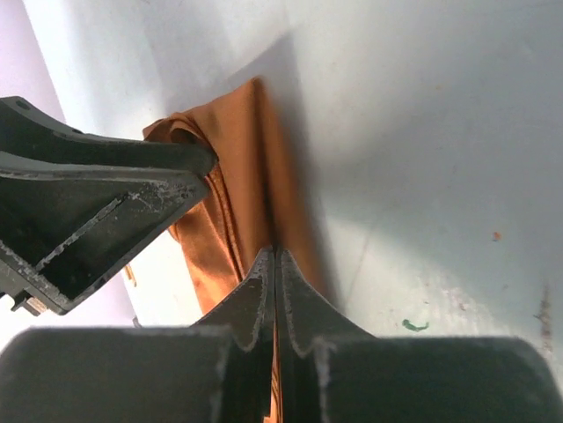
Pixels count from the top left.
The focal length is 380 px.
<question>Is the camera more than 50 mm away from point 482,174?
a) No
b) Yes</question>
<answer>b</answer>
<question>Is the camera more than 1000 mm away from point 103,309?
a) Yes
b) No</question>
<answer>b</answer>
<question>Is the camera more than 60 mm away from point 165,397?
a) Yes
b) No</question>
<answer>b</answer>
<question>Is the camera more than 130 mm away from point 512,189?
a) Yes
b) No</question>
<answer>b</answer>
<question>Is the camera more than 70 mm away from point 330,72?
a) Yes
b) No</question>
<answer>a</answer>
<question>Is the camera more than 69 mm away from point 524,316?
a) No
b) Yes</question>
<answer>b</answer>
